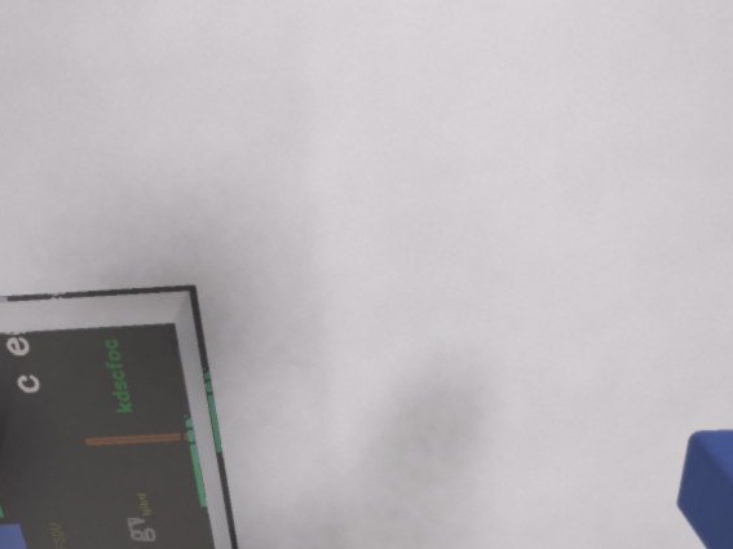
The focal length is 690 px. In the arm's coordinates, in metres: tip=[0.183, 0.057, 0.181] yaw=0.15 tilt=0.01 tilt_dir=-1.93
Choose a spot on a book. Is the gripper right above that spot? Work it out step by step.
Book: at (47, 445)
Where the gripper would land: (315, 238)
Offset right in the image ≈ -0.074 m
Offset up in the image ≈ -0.046 m
Image right, in the arm's axes = (cos(yaw), sin(yaw)) = (cos(0.15), sin(0.15)) = (0.989, 0.149)
Image up, in the arm's axes = (-sin(yaw), cos(yaw)) = (-0.149, 0.989)
Move = offset right * image right + offset up * image up = -0.074 * (0.989, 0.149) + (-0.046) * (-0.149, 0.989) = (-0.066, -0.057) m
Goal = tip + move = (0.183, 0.057) + (-0.066, -0.057) = (0.117, 0.000) m
Distance to move = sqrt((-0.066)^2 + (-0.057)^2) = 0.087 m
Lined up (within 0.02 m)? 0.087 >= 0.02, so no
